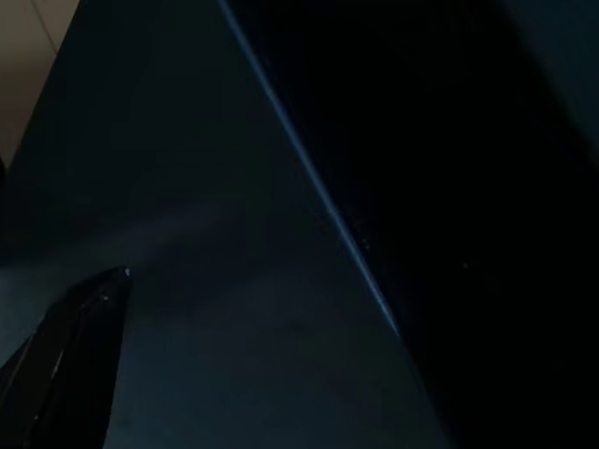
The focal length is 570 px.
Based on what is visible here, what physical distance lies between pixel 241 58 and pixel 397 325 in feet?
0.19

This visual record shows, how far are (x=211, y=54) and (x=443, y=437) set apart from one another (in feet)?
0.28

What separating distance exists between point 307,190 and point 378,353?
32 mm

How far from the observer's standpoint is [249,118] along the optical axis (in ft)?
0.38

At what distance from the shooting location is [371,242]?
0.10m

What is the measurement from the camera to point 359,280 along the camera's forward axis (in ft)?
0.34

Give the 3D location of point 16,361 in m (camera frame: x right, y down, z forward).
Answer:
(-0.040, 0.019, 0.078)

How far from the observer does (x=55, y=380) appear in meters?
0.07

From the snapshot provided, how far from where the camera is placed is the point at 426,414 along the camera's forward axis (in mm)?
99

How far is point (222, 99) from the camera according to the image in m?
0.12

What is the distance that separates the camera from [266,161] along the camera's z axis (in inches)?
4.47

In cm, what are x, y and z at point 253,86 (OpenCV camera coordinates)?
(-0.9, -2.7, 11.1)

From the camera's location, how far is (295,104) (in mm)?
110

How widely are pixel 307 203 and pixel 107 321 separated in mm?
43

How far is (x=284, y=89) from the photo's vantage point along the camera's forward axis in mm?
110

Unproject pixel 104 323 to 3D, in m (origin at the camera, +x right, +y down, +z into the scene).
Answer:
(-0.035, 0.018, 0.101)
